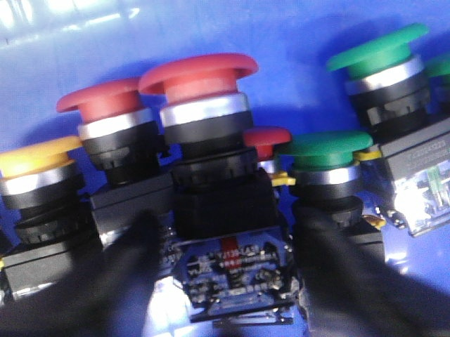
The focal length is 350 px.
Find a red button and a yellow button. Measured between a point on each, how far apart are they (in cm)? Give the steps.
Red button: pixel (111, 98), depth: about 12.2 cm
Yellow button: pixel (35, 158), depth: about 11.9 cm
Offset in the image plane: about 3.2 cm
Depth offset = 12.2 - 11.9 = 0.3 cm
Distance = sqrt(offset in the image plane^2 + depth offset^2) = sqrt(3.2^2 + 0.3^2) = 3.2 cm
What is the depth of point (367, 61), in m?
0.134
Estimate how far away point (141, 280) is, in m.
0.091
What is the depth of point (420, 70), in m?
0.131
